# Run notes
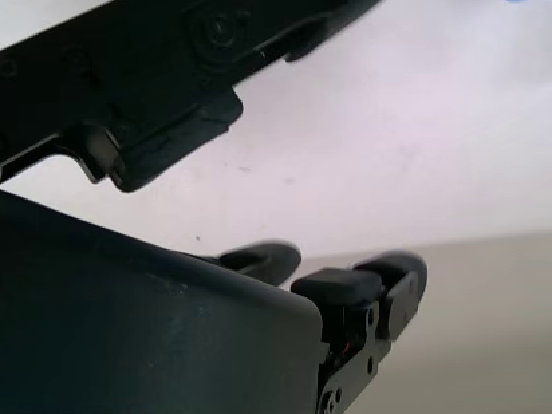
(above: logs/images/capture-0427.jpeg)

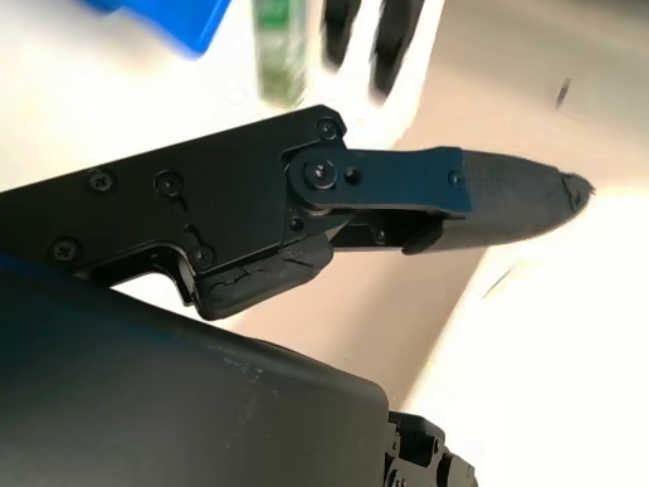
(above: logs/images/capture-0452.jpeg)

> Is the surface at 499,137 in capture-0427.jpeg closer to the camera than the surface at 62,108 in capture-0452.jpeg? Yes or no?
no
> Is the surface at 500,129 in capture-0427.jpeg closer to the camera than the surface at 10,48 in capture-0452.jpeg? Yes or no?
no
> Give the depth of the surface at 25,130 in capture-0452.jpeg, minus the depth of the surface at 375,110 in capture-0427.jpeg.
-5.0 in
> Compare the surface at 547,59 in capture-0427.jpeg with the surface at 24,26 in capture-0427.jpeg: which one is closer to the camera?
the surface at 24,26 in capture-0427.jpeg
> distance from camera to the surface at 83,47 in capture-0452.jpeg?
roughly 10.8 in
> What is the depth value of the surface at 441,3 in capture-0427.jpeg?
roughly 12.1 in
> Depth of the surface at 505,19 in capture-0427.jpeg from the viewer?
roughly 12.9 in
